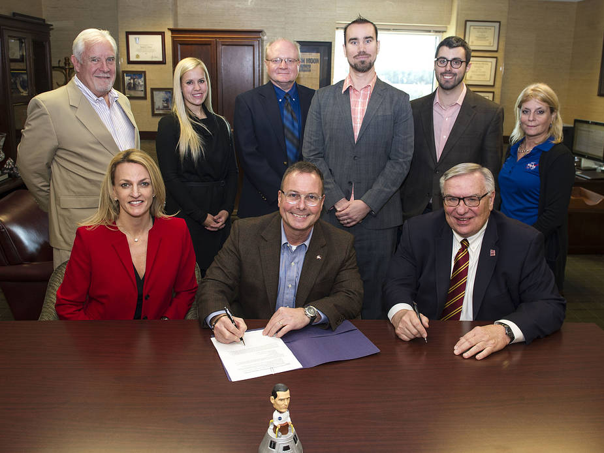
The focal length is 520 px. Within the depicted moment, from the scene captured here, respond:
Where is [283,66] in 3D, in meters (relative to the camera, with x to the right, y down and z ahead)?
(-0.12, -0.99, 3.22)

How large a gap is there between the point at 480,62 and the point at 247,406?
6.73 m

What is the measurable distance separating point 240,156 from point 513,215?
1787 mm

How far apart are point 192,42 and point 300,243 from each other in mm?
4839

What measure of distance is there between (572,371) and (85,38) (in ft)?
8.72

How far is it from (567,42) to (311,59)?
356 centimetres

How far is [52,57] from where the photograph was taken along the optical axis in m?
7.01

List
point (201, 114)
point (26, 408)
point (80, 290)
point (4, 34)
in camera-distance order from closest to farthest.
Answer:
point (26, 408) → point (80, 290) → point (201, 114) → point (4, 34)

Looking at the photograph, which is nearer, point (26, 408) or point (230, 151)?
point (26, 408)

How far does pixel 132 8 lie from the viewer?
22.0 feet

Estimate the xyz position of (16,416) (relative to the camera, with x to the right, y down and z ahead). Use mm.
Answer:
(-766, 509, 1398)

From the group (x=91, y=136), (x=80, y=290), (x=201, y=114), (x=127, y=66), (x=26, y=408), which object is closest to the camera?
(x=26, y=408)

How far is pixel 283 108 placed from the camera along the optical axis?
335cm

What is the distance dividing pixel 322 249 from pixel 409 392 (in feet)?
2.78

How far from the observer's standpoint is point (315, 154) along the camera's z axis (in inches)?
123

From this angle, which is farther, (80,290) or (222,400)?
(80,290)

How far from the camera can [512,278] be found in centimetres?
214

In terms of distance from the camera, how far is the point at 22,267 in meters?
3.09

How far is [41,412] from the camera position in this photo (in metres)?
1.41

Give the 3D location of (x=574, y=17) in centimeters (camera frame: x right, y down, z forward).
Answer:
(370, -284, 713)

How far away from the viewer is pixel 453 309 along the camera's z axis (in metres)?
2.22

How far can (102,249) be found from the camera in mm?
2218

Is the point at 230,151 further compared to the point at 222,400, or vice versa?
the point at 230,151
